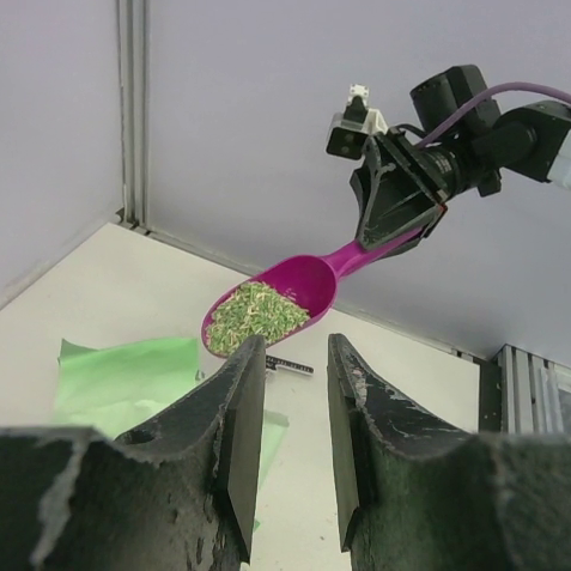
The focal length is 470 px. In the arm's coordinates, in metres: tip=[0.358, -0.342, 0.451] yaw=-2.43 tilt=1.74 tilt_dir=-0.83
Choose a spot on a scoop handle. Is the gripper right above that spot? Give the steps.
Scoop handle: at (351, 256)
Spot straight below the gripper: below the image
Gap right in the image ~ 0.068 m
Gap up in the image ~ 0.217 m
Image right, in the arm's axes = (cos(yaw), sin(yaw)) = (cos(-2.43), sin(-2.43)) = (-0.757, -0.653)
Image up, in the arm's axes = (-sin(yaw), cos(yaw)) = (0.653, -0.757)
Move = gap right * image right + gap up * image up = 0.068 * (-0.757, -0.653) + 0.217 * (0.653, -0.757) = (0.090, -0.209) m
Target = tip + move = (0.358, -0.342) + (0.090, -0.209) = (0.448, -0.551) m
Distance to move = sqrt(0.090**2 + (-0.209)**2) = 0.228 m
Lined up (within 0.02 m)? 0.228 >= 0.02, so no
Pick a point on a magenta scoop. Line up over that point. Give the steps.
Magenta scoop: at (307, 280)
Spot straight below the gripper: below the image
Gap right in the image ~ 0.033 m
Gap up in the image ~ 0.200 m
Image right, in the arm's axes = (cos(yaw), sin(yaw)) = (cos(-2.43), sin(-2.43)) = (-0.757, -0.653)
Image up, in the arm's axes = (-sin(yaw), cos(yaw)) = (0.653, -0.757)
Move = gap right * image right + gap up * image up = 0.033 * (-0.757, -0.653) + 0.200 * (0.653, -0.757) = (0.106, -0.173) m
Target = tip + move = (0.358, -0.342) + (0.106, -0.173) = (0.464, -0.515) m
Distance to move = sqrt(0.106**2 + (-0.173)**2) = 0.203 m
Already lined up (within 0.02 m)? 0.203 >= 0.02, so no
